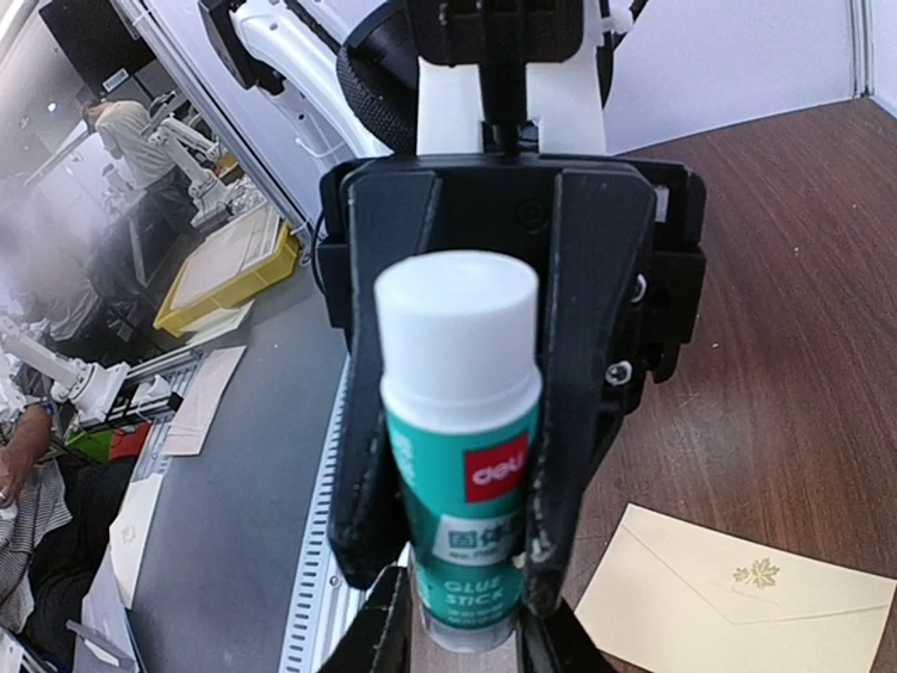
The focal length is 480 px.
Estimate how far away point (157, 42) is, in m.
0.549
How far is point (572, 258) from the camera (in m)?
0.077
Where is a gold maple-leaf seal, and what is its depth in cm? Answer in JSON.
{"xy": [761, 574], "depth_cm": 25.0}
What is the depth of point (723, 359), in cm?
36.9
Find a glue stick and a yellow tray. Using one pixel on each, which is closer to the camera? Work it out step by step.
Glue stick: pixel (456, 311), depth ≈ 4.5 cm
Yellow tray: pixel (272, 269), depth ≈ 79.8 cm
Comparison: 4.5 < 79.8
Closer to the camera: glue stick
